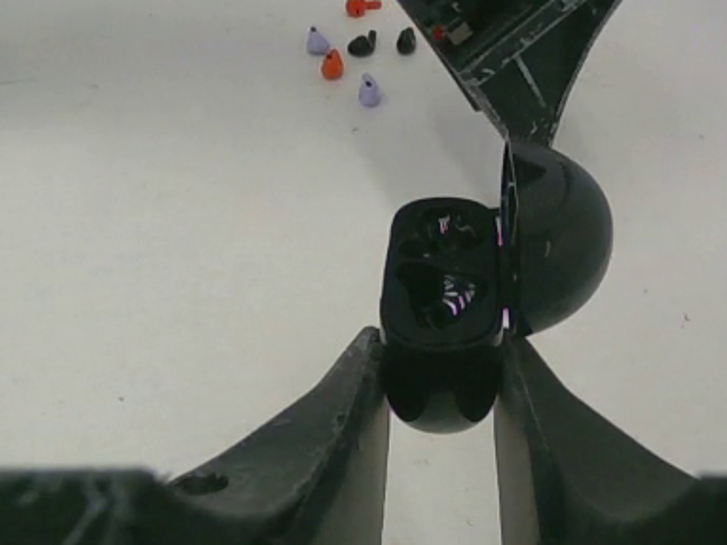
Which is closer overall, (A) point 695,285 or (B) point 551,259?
(B) point 551,259

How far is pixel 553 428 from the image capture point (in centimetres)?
9.3

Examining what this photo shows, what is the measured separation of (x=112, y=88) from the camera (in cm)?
48.2

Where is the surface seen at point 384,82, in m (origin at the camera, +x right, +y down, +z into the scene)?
(0.015, -0.133, 0.516)

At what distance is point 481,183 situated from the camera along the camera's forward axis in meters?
0.464

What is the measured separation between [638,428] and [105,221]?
30.4cm

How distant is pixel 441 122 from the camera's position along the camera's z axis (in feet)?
1.627

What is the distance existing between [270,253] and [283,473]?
13.26 inches

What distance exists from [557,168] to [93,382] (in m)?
0.288

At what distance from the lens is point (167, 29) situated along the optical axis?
526 millimetres

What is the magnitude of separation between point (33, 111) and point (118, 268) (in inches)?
5.28

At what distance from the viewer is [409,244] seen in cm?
13.8

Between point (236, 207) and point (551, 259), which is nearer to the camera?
point (551, 259)

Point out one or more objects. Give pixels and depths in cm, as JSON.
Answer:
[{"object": "black charging case", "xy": [448, 306], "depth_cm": 12.5}]

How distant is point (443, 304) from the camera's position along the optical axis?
126mm

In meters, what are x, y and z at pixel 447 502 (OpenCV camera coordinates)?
(0.038, 0.104, 0.335)

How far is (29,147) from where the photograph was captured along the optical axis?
444 millimetres
